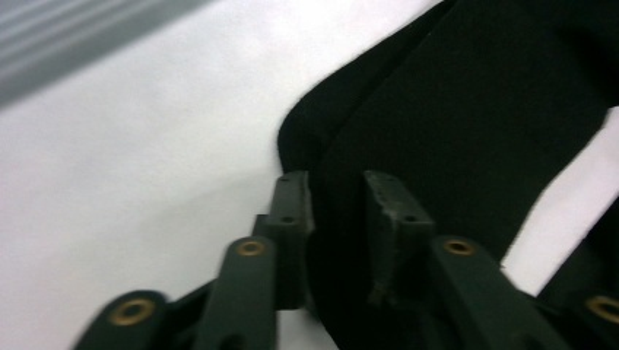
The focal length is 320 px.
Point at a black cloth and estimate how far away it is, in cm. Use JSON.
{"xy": [464, 108], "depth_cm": 12.1}
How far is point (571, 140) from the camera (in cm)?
13.4
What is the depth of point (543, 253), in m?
0.126
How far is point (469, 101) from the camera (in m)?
0.122
